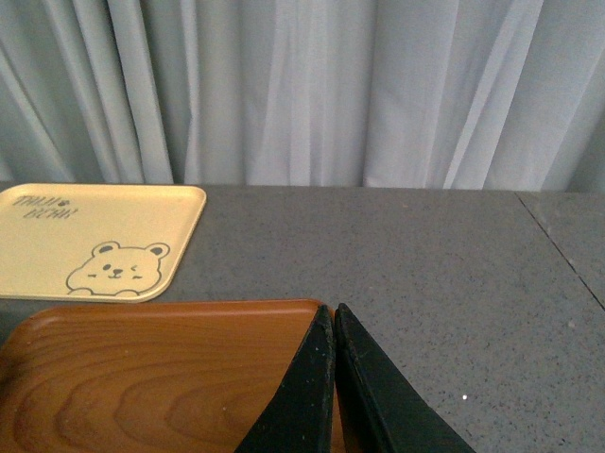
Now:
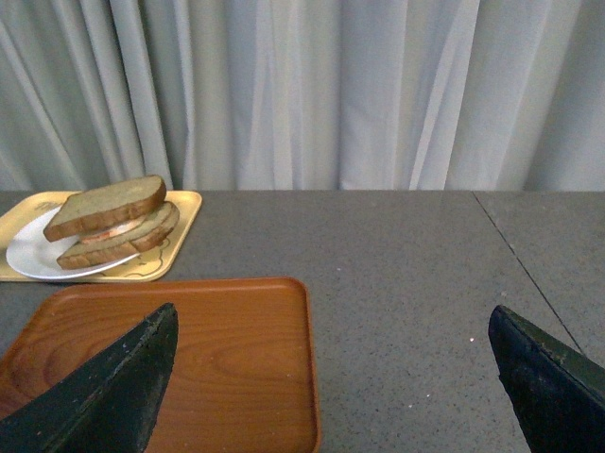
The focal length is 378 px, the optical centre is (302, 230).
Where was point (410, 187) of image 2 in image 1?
[444, 185]
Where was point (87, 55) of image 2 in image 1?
[71, 23]
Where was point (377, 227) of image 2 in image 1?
[411, 235]
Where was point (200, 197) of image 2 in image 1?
[205, 194]
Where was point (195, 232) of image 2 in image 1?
[199, 237]
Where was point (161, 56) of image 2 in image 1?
[160, 27]
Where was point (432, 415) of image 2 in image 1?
out of view
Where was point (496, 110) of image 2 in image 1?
[555, 100]
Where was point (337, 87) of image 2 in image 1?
[367, 68]
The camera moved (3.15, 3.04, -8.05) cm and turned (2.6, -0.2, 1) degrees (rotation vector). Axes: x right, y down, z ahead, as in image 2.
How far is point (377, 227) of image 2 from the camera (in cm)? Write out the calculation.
Match in image 1: (411, 235)
Lens distortion: small
Corrected for the turn = (411, 235) rotated by (-2.6, 0.2, -1) degrees = (413, 250)
Disparity in x = 413 − 377 = 36 px
Pixels from centre = 413 − 302 = 111 px
Depth = (focal length × move right − pixels from centre × move ahead) / disparity = (378 × 3.15 − 111 × (-8.05)) / 36 = (1190.7 − (-893.55)) / 36 = 2084.25 / 36 = 57.9 cm
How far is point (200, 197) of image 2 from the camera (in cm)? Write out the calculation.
Match in image 1: (205, 194)
Lens distortion: small
Corrected for the turn = (205, 194) rotated by (-2.6, 0.2, -1) degrees = (206, 213)
Disparity in y = 213 − 197 = 16 px
Pixels from centre = 213 − 230 = -17 px
Depth = (focal length × move down − pixels from centre × move ahead) / disparity = (378 × 3.04 − (-17) × (-8.05)) / 16 = (1149.12 − 136.85) / 16 = 1012.27 / 16 = 63.3 cm
